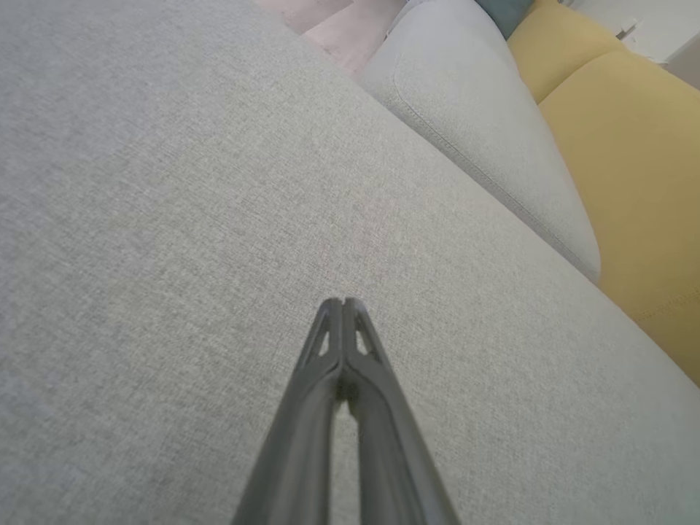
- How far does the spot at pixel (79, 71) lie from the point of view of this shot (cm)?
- About 16.5 cm.
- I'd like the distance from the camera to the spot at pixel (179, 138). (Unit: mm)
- It's about 173 mm away.
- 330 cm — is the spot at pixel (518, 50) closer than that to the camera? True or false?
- True
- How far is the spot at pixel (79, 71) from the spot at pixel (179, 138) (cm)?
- The distance is about 5.6 cm.
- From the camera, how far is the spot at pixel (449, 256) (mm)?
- About 248 mm from the camera.
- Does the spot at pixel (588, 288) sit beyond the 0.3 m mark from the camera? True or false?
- True
